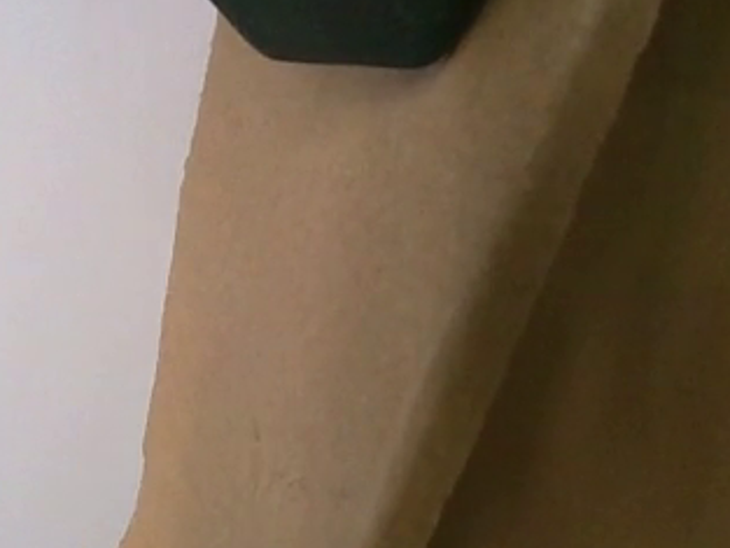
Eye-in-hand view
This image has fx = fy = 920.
What depth does the camera see the spot at [222, 525] at?
Options: 0.02 m | 0.04 m | 0.09 m
Answer: 0.09 m
what is distance between the spot at [40, 239] and the spot at [563, 381]
Options: 0.80 m | 0.44 m
Answer: 0.44 m
Estimate the true distance between the spot at [444, 66] and the spot at [222, 525].
Options: 0.05 m | 0.07 m
Answer: 0.05 m
How far off is the spot at [40, 239] from whoever took this picture?
Options: 0.52 m | 0.35 m | 0.23 m
Answer: 0.52 m
